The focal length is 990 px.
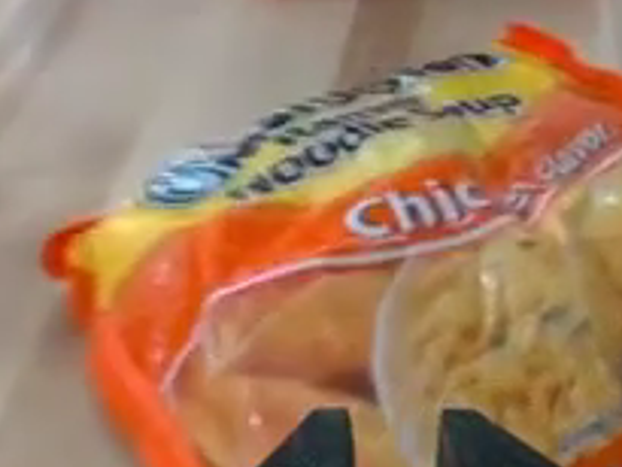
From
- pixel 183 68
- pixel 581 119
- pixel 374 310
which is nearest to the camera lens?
pixel 374 310

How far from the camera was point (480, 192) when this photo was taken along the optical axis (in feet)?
0.54

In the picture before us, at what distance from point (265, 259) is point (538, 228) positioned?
0.146 feet

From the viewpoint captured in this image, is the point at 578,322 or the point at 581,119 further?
the point at 581,119

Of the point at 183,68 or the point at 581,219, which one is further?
the point at 183,68

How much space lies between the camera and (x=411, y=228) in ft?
0.52

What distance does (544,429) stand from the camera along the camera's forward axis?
14.5cm

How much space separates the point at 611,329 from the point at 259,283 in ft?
0.18

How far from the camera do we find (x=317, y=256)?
0.16m

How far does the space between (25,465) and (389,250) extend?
0.253ft

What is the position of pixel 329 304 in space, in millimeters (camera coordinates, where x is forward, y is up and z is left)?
(152, -11, -3)

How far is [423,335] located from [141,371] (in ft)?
0.16

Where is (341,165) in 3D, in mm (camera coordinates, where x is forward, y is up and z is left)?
(174, 12, -5)

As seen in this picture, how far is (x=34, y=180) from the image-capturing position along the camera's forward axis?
23.5 centimetres

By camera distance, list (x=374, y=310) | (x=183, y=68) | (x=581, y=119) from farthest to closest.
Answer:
(x=183, y=68)
(x=581, y=119)
(x=374, y=310)

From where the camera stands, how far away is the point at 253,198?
171 mm

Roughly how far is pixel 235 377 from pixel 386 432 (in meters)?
0.03

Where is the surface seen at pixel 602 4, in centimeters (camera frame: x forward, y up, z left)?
(28.7, 6.6, -8.4)

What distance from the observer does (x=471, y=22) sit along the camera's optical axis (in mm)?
281

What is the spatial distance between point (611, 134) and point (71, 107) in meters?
0.14

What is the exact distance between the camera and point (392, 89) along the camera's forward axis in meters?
0.20

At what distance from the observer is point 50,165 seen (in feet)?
0.79
